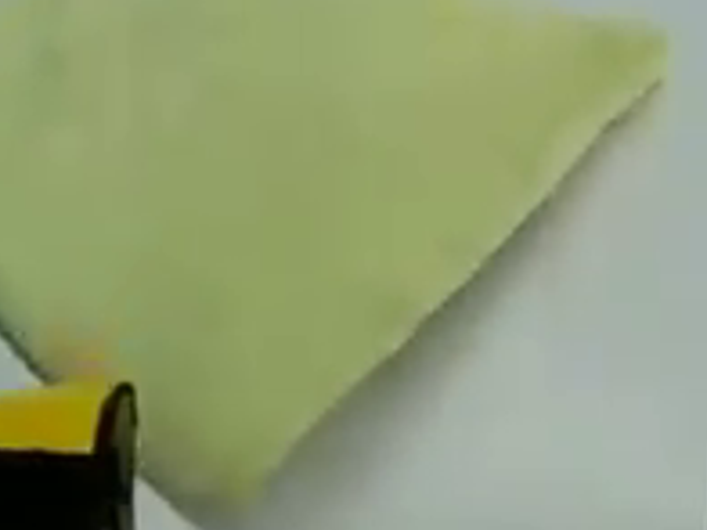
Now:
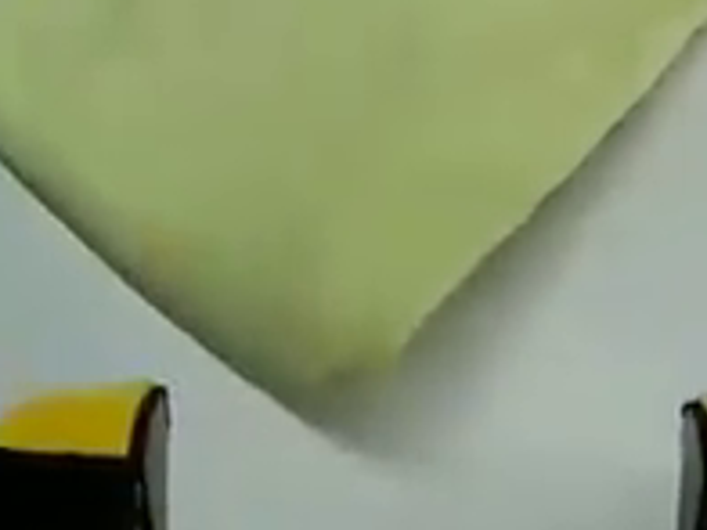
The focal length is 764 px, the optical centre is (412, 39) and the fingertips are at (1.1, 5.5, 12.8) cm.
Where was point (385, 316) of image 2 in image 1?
[263, 438]
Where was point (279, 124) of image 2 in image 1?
[189, 217]
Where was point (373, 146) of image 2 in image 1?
[277, 244]
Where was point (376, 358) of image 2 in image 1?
[245, 483]
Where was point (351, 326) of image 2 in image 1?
[241, 436]
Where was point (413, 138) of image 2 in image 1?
[316, 238]
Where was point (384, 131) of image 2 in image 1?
[288, 229]
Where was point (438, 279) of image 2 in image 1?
[317, 401]
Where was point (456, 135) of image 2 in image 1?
[358, 236]
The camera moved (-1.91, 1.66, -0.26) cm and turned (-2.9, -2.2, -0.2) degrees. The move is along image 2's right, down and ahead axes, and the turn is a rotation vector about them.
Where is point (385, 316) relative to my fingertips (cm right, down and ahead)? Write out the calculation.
Same point in image 1: (263, 438)
Lens distortion: too large to triangulate
Estimated depth ≈ 15.1 cm
Right of the camera ≈ -0.6 cm
Down from the camera ≈ 5.7 cm
Offset = (right, down, depth) − fingertips = (-0.6, 5.7, 15.1) − (1.1, 5.5, 12.8) = (-1.7, 0.2, 2.3) cm
Would closing now pinch that exact spot? no
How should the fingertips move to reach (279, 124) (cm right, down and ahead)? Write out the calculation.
Same point in image 1: (189, 217)
Lens distortion: too large to triangulate
Estimated depth ≈ 22.2 cm
Right of the camera = (x − centre x) × depth ÷ focal length = (279 − 412) × 22.2 ÷ 764 = -3.9 cm
Down from the camera = (y − centre y) × depth ÷ focal length = (124 − 39) × 22.2 ÷ 764 = 2.5 cm
Offset = (right, down, depth) − fingertips = (-3.9, 2.5, 22.2) − (1.1, 5.5, 12.8) = (-5.0, -3.0, 9.4) cm
Would closing now pinch that exact spot? no
